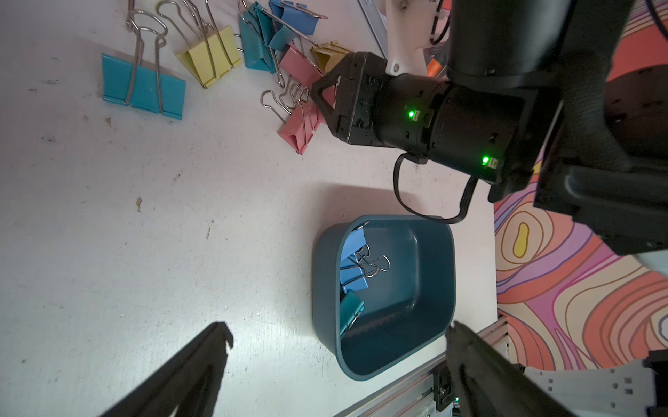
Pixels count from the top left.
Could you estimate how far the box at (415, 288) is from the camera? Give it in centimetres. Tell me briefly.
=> About 40.6 centimetres.
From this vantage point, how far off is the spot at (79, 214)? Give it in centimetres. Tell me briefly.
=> Maybe 16.9 centimetres.
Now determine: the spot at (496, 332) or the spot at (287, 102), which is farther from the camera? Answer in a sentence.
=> That would be the spot at (496, 332).
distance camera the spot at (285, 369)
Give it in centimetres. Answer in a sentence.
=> The depth is 25.8 centimetres.
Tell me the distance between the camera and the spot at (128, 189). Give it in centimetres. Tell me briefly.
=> Roughly 18.7 centimetres from the viewpoint.
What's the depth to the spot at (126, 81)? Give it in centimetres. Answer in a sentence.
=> That's 17.8 centimetres.
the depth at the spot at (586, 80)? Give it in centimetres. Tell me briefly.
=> Maybe 11.1 centimetres.
